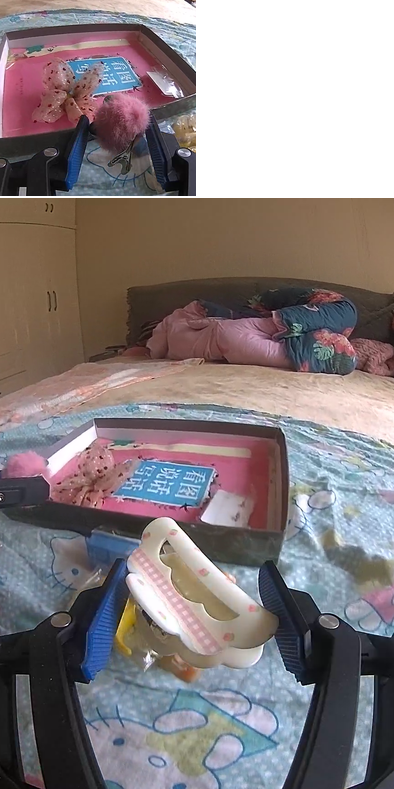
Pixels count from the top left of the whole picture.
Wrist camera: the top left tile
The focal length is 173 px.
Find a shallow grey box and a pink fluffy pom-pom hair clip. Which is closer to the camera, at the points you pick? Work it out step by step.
Shallow grey box: pixel (183, 106), depth ~ 23.0 cm
Pink fluffy pom-pom hair clip: pixel (122, 121), depth ~ 10.1 cm
Depths: 10.1 < 23.0
Closer to the camera: pink fluffy pom-pom hair clip
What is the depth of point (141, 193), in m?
0.149
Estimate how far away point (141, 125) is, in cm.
10.5
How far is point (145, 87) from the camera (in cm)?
27.5
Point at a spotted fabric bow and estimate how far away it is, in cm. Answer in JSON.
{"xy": [66, 93], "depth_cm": 20.9}
